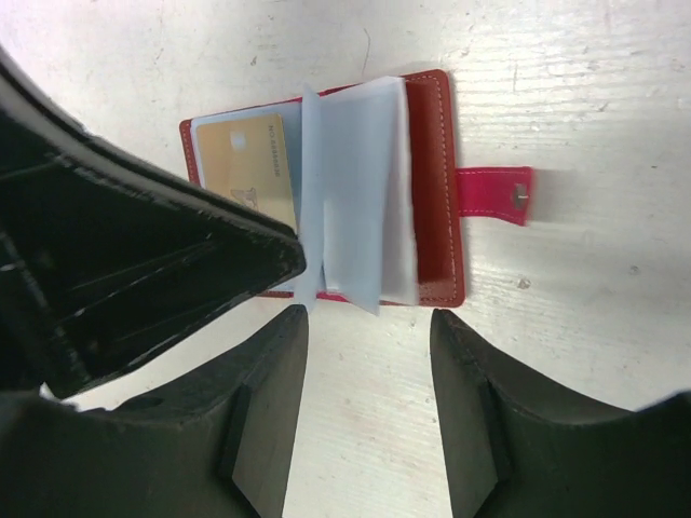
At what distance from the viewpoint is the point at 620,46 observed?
0.16 metres

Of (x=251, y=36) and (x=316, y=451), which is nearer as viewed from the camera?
(x=251, y=36)

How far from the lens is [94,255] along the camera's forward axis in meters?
0.14

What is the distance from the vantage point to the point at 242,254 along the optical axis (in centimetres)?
16.0

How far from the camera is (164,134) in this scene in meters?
0.29

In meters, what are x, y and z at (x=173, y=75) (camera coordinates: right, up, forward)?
(-0.098, 0.106, 0.274)

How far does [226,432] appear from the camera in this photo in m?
0.07

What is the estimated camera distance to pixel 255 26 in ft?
0.79

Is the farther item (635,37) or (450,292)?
(450,292)

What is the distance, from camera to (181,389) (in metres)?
0.08

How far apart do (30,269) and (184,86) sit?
17.8 centimetres

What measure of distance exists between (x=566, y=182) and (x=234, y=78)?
0.18 metres

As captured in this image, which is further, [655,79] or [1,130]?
[655,79]

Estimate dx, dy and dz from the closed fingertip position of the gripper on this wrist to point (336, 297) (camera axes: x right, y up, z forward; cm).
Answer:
(-1.1, -0.2, 10.1)

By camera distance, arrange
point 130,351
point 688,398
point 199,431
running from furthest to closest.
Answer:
point 130,351
point 199,431
point 688,398

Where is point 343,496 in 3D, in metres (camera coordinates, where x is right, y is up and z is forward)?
(0.000, -0.147, 0.288)

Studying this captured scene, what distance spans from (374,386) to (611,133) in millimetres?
169

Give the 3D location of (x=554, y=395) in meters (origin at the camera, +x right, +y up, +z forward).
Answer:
(0.035, -0.023, 0.076)

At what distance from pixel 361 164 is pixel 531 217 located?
7.8cm

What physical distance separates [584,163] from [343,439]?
0.653ft

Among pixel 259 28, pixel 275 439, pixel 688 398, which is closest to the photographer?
pixel 688 398

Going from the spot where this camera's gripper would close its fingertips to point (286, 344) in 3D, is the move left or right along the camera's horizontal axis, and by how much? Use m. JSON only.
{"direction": "left", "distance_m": 0.021}

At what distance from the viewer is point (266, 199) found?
0.24 m

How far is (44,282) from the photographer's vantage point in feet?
0.42

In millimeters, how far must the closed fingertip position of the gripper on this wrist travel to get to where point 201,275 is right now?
55

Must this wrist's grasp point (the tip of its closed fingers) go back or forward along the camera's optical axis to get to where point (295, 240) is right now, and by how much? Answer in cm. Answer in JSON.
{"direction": "forward", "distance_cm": 2.1}

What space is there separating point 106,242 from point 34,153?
0.095 ft
